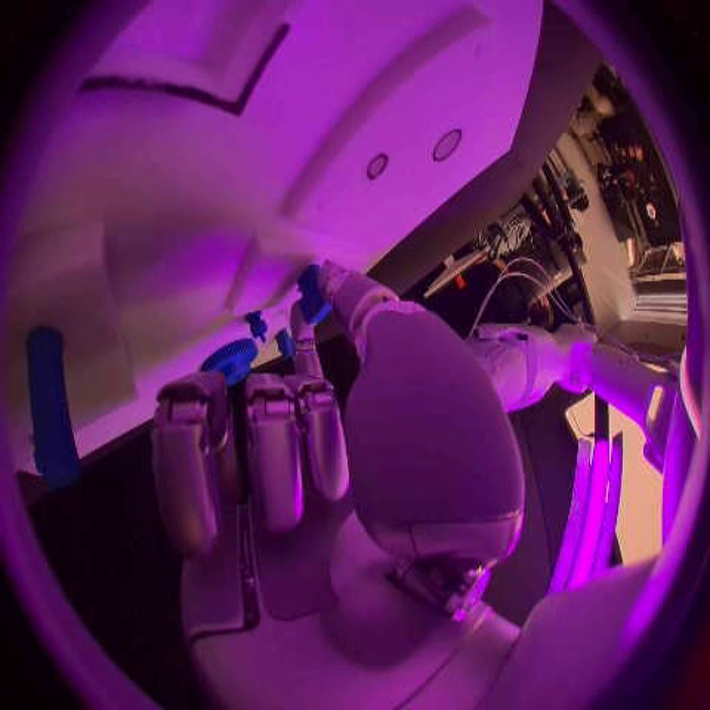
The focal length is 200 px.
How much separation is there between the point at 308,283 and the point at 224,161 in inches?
3.23

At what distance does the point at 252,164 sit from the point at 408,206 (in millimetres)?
122

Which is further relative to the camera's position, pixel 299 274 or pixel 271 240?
pixel 299 274

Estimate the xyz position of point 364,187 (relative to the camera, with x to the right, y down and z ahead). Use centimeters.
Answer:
(0.8, -7.0, 9.0)

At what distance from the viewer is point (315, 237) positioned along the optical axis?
0.360 ft

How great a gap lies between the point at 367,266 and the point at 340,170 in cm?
14.1

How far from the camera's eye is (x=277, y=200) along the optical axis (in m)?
0.075

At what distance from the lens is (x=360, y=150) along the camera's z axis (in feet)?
0.219

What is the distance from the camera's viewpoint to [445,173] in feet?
0.374

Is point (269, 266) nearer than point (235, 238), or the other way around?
point (235, 238)

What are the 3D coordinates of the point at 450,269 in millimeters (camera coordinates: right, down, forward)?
(759, -506, 1338)

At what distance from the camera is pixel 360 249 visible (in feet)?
0.521

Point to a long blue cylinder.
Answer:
(48, 407)

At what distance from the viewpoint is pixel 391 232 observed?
165mm

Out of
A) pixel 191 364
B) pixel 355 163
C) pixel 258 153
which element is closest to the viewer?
pixel 258 153

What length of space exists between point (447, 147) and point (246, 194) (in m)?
0.112

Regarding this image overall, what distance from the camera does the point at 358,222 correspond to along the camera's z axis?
120 millimetres

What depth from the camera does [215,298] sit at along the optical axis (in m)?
0.101
